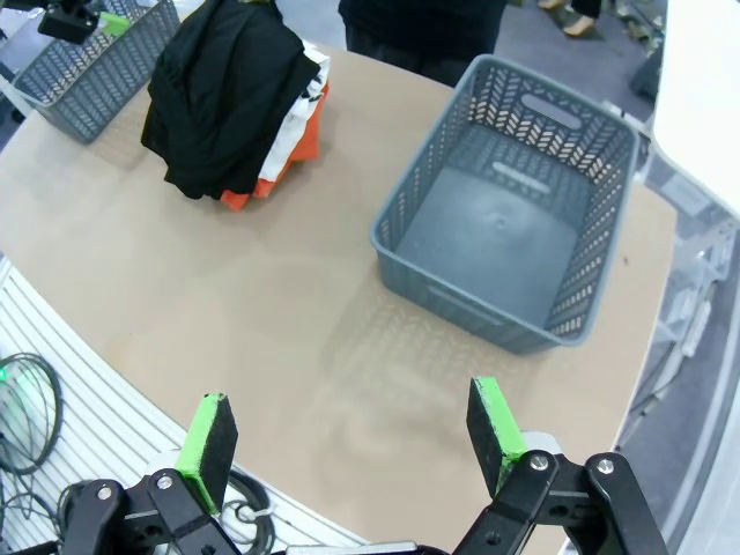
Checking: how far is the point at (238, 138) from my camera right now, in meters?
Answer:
0.408 meters
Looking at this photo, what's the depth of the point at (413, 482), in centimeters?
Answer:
42.5 centimeters
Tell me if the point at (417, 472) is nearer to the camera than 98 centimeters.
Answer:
yes
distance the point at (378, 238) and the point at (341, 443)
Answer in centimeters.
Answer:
22.5 centimeters
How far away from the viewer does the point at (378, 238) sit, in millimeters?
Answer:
397 millimeters
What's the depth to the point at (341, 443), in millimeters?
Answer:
441 millimeters
